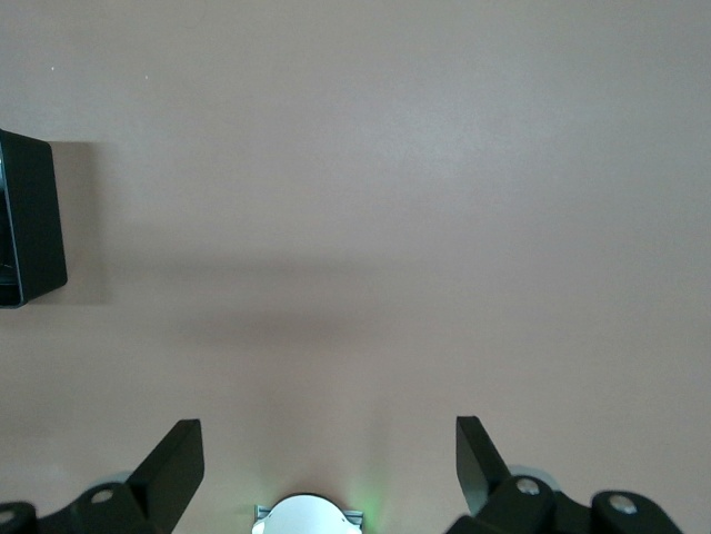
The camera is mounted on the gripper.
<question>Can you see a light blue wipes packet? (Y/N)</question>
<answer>N</answer>
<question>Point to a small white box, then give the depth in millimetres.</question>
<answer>no small white box in this image</answer>
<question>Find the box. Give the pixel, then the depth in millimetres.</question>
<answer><28, 223>, 586 mm</answer>
